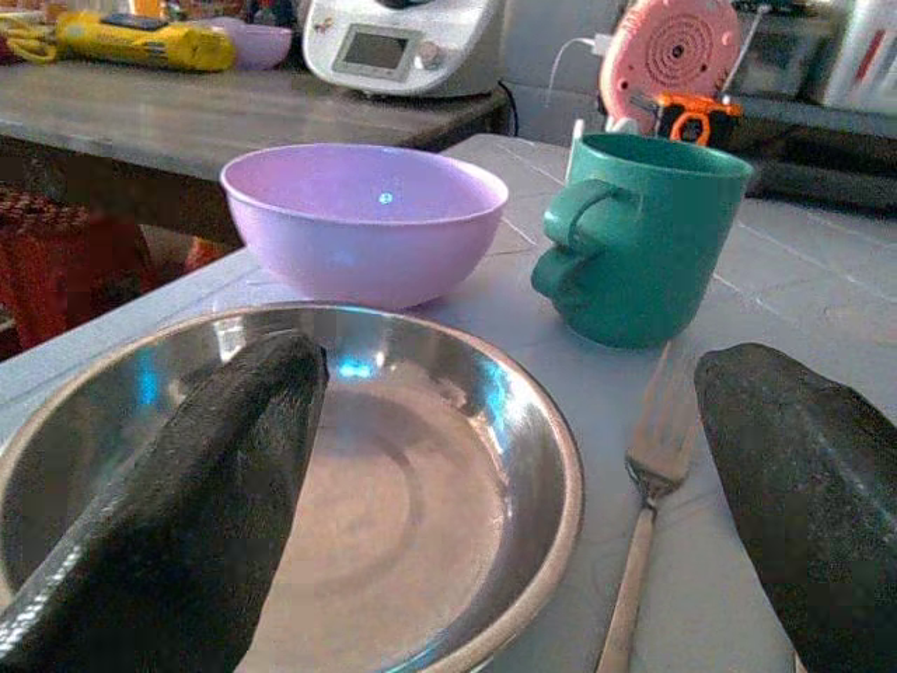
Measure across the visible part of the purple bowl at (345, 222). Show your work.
Real span ≈ 12.1 cm
Opposite edges: (231, 209), (491, 240)
Span in the image = √((491 - 231)² + (240 - 209)²) = 262 px
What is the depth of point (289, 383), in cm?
8.2
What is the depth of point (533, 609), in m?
0.131
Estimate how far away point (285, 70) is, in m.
1.021
